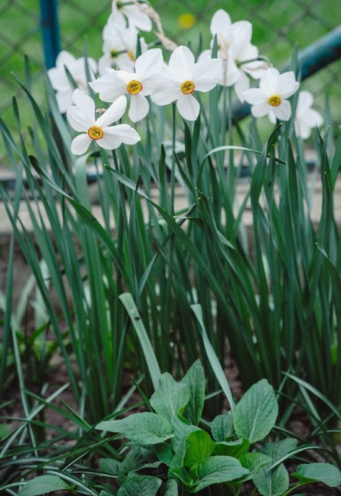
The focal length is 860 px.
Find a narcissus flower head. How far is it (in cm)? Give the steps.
Position in the image: (185, 81)
Edge pixels: (163, 105), (209, 59)
Apparent size = sqrt((209 - 163)^2 + (105 - 59)^2) = 65 px
Physical size: about 5.1 cm
Depth = focal length * physical size / apparent size = 860 * 5.1 / 65 = 67.5 cm
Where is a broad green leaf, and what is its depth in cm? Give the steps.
Position in the image: (141, 428)
Edge pixels: (96, 425), (171, 430)
Apparent size = sqrt((171 - 96)^2 + (430 - 425)^2) = 75 px
Physical size: about 5.8 cm
Depth = focal length * physical size / apparent size = 860 * 5.8 / 75 = 66.5 cm
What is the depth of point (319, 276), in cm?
75.3
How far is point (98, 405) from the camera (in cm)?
80.8
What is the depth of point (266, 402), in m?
0.694
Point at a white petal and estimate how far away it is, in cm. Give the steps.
Position in the image: (110, 86)
Edge pixels: (93, 90), (126, 82)
Apparent size = sqrt((126 - 93)^2 + (90 - 82)^2) = 34 px
Physical size: about 2.6 cm
Depth = focal length * physical size / apparent size = 860 * 2.6 / 34 = 65.8 cm
